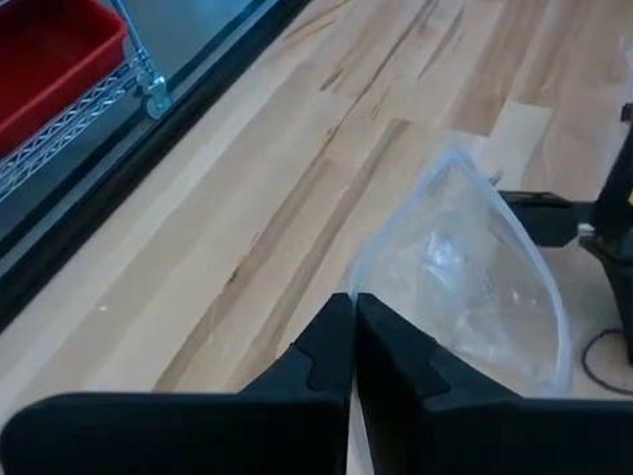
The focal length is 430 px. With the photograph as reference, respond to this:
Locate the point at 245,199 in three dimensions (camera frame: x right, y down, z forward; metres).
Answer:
(-0.061, -0.032, 0.369)

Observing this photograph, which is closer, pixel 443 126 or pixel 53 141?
pixel 443 126

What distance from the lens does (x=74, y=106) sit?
1.406 meters

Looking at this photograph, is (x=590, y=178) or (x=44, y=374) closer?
(x=44, y=374)

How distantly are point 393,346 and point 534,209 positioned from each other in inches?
7.45

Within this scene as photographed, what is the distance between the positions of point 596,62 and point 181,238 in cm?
41.5

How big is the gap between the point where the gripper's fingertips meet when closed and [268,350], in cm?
19.1

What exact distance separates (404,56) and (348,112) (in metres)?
0.103

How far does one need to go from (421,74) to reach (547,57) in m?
0.122

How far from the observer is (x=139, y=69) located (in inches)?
63.02

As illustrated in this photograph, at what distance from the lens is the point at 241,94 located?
459 millimetres

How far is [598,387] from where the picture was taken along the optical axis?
24.4cm

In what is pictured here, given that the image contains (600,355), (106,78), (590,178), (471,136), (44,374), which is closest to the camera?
(600,355)

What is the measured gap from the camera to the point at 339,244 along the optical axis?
0.328 m

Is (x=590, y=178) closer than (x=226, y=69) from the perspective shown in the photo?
Yes

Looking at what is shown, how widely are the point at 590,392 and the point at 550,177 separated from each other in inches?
6.52

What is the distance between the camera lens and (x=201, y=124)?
440 millimetres

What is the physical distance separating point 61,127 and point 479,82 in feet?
4.598

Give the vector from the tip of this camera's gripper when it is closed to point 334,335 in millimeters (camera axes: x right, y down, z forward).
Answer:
(-6, -2, -31)

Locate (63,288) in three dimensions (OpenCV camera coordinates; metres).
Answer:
(-0.206, 0.041, 0.344)

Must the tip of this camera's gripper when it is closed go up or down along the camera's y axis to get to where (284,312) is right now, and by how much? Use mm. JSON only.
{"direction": "down", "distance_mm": 33}

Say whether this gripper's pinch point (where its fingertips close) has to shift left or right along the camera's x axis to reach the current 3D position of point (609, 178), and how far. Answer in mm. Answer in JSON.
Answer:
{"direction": "right", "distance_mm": 141}

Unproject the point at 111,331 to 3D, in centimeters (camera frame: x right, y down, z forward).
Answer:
(-15.2, 7.0, 31.3)

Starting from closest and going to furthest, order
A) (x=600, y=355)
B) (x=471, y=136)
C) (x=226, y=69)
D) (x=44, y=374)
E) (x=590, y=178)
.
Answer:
1. (x=600, y=355)
2. (x=44, y=374)
3. (x=590, y=178)
4. (x=471, y=136)
5. (x=226, y=69)

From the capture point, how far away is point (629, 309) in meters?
0.234

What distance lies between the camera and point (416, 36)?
1.547 feet

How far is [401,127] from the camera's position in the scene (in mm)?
392
